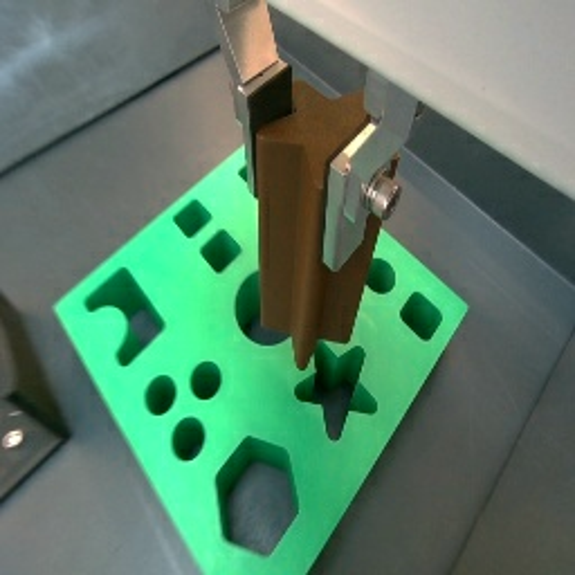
camera range to the prism at pixel (306,236) (cm): 14
measured depth of point (93,162) (cm): 42
far object point (544,535) vs point (52,108): point (52,108)
point (544,194) camera distance (cm): 33
